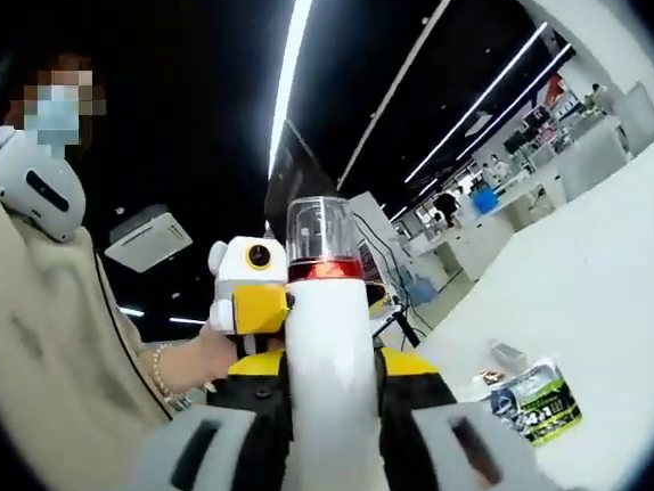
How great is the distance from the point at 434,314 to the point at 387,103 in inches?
112.98

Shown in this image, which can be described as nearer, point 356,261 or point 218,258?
point 356,261

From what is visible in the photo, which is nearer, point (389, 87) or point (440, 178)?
point (389, 87)

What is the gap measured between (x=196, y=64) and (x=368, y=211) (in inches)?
181.56

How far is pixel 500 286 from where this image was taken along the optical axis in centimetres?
59.4

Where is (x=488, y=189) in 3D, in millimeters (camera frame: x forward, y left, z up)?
(2393, -1963, 690)

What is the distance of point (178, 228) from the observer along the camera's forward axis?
2474 mm

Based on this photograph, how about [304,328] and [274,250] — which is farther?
[274,250]

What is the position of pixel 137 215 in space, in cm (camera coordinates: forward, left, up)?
(207.9, 215.9, 33.7)

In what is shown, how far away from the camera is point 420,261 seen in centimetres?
368.2

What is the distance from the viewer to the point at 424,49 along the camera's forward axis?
1.984m

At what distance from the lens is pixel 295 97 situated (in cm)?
214.4

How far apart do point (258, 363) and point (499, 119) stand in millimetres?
6370

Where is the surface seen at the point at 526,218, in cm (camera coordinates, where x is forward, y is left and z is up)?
(233.6, -263.5, 36.9)

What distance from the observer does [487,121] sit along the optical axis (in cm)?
428.3

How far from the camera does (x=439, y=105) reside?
10.735 feet

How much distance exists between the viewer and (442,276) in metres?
3.633

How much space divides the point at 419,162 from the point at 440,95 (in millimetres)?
2089

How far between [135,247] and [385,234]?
183.63 inches

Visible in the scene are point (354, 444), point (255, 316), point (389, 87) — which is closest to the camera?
point (354, 444)

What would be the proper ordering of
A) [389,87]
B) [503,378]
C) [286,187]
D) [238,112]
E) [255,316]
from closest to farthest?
[255,316] → [503,378] → [286,187] → [238,112] → [389,87]

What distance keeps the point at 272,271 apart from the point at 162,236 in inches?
114.49

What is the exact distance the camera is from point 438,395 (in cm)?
6.4
